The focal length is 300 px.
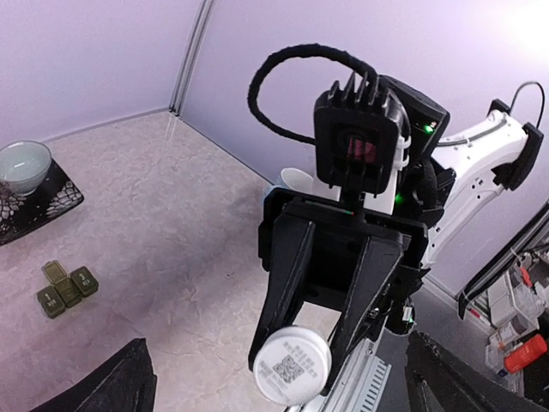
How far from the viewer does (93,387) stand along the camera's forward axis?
0.060 meters

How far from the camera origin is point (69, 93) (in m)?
0.555

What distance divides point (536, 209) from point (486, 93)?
0.954 ft

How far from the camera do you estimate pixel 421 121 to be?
0.188 metres

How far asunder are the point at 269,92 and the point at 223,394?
68.2 centimetres

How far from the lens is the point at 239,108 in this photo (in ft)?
2.679

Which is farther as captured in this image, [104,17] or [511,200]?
[511,200]

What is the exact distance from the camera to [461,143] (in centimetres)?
28.4

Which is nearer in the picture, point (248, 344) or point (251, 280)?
point (248, 344)

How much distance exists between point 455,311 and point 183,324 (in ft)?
2.122

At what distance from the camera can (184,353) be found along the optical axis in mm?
365

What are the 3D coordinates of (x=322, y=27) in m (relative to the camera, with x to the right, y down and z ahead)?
(0.108, -0.418, 0.617)

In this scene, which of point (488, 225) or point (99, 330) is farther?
point (488, 225)

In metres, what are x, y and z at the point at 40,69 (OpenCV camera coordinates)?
(-0.489, -0.284, 0.452)

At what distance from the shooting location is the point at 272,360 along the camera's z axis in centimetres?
9.1

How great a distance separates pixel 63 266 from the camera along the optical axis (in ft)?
1.226

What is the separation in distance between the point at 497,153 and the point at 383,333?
1.259 ft
